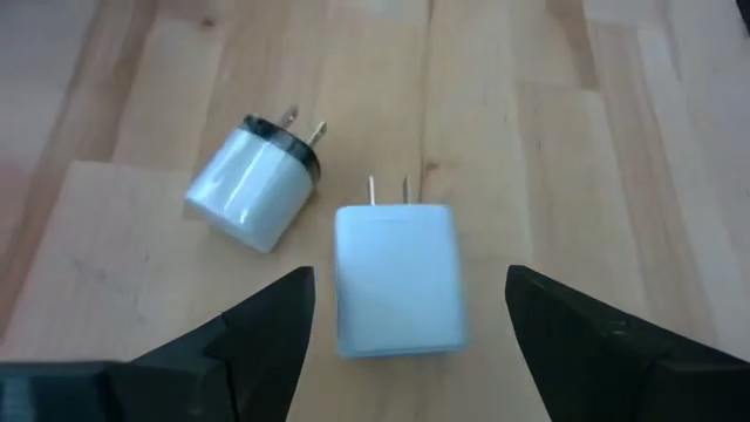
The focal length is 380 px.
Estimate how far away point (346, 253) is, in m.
0.11
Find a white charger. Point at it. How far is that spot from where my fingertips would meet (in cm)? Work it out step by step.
Where the fingertips would meet: pixel (413, 281), depth ≈ 11.0 cm
White charger: pixel (400, 288), depth ≈ 10.7 cm
Forward = object depth - fingertip depth = 10.7 - 11.0 = -0.3 cm
Right of the fingertips ≈ -0.4 cm
Down from the fingertips ≈ 0.2 cm
Total distance = sqrt(forward^2 + right^2 + down^2) = sqrt((-0.3)^2 + (-0.4)^2 + 0.2^2) = 0.5 cm
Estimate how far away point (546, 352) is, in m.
0.09
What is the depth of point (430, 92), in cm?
16.7
